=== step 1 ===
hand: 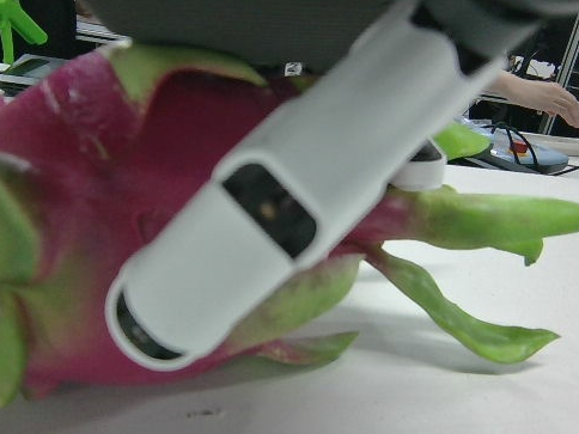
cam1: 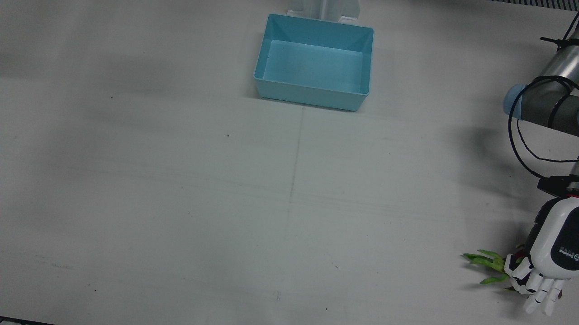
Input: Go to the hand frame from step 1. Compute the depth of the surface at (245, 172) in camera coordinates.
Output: 71 millimetres or so.
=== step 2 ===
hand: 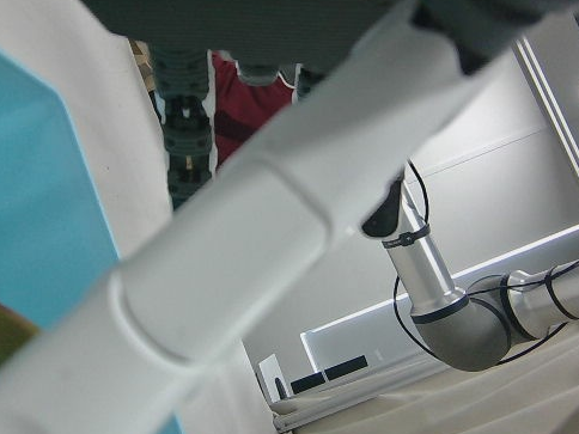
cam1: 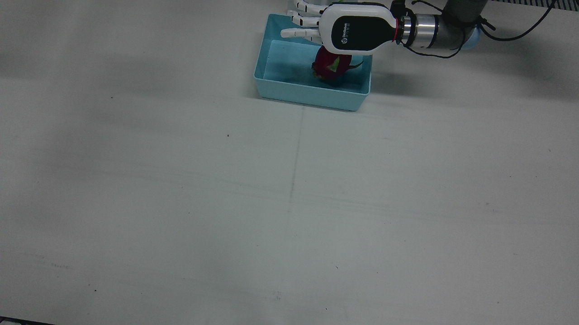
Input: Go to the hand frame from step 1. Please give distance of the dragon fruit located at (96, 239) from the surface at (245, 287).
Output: They're about 57 millimetres apart.
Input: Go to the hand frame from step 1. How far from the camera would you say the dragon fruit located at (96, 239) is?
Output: 118 millimetres from the camera.
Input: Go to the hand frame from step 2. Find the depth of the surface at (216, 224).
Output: 68 millimetres from the camera.
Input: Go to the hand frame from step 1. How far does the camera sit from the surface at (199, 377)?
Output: Looks like 185 millimetres.
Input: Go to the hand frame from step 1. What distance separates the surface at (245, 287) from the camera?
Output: The depth is 75 millimetres.
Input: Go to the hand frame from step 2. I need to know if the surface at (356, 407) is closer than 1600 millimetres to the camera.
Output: yes
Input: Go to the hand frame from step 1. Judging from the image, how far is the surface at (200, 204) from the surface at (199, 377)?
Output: Best guess: 125 millimetres.
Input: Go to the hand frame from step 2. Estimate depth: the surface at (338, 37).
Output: 91 millimetres or so.
